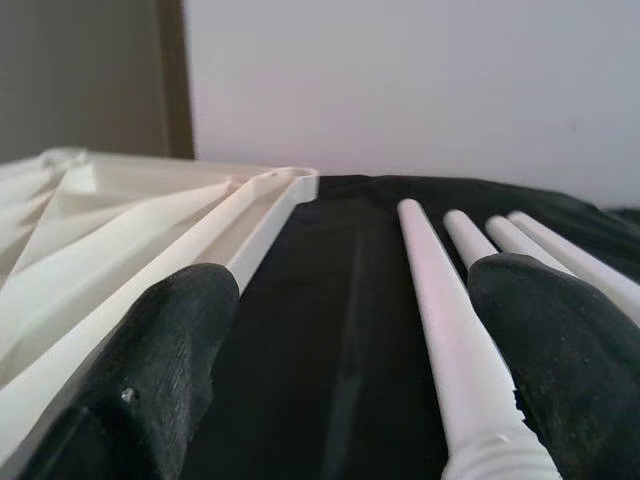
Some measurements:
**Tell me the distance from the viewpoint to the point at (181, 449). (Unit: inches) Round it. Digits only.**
3

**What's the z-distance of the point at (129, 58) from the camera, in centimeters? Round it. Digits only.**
82

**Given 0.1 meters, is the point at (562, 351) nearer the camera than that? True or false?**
true

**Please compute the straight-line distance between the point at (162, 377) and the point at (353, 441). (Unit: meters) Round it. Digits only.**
0.15

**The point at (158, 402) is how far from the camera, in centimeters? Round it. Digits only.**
6

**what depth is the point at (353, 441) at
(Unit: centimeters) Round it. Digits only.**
19

